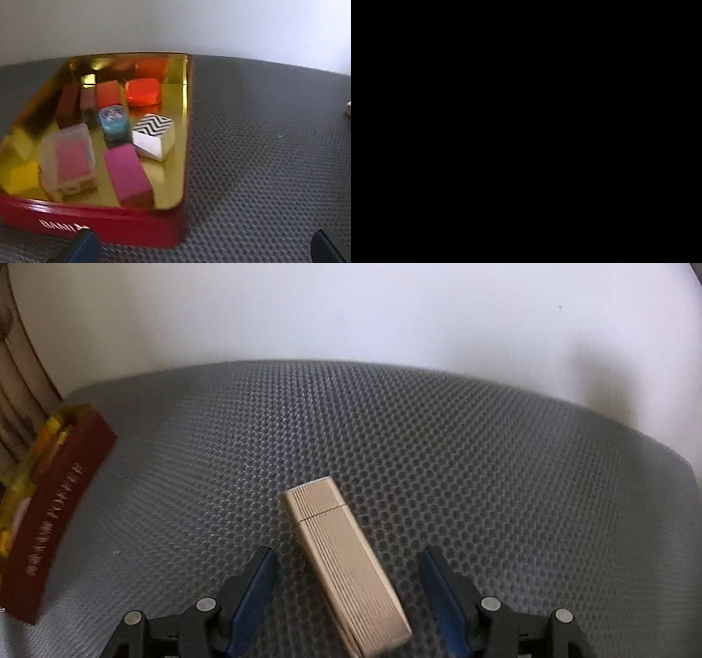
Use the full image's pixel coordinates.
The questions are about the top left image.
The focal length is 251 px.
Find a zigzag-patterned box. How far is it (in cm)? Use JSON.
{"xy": [154, 134], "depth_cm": 22.9}
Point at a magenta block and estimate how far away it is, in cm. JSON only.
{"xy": [128, 177], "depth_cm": 20.1}
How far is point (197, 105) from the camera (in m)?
0.326
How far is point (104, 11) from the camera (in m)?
0.347
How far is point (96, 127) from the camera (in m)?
0.269
